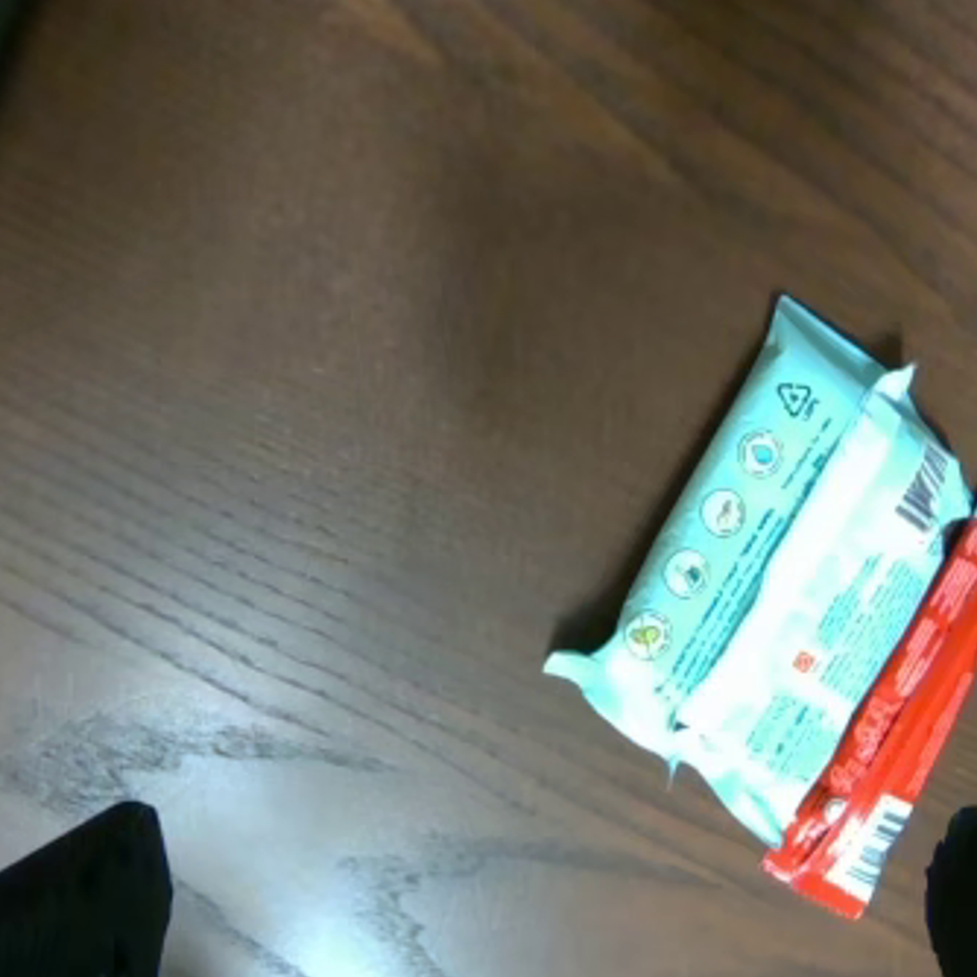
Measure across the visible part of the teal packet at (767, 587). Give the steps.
Actual size ≈ 12.7 cm
Endpoints: (660, 756), (908, 369)
Size in pixels = √((908 − 660)² + (756 − 369)²) = 460 px
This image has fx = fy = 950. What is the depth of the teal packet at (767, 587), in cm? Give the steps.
Distance = focal length × actual size ÷ size in pixels = 950 × 12.7 ÷ 460 = 26.2 cm
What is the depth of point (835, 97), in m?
0.267
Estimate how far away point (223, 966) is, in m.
0.271
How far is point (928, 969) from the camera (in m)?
0.298
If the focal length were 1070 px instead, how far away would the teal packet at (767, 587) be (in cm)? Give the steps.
Distance = focal length × actual size ÷ size in pixels = 1070 × 12.7 ÷ 460 = 29.5 cm
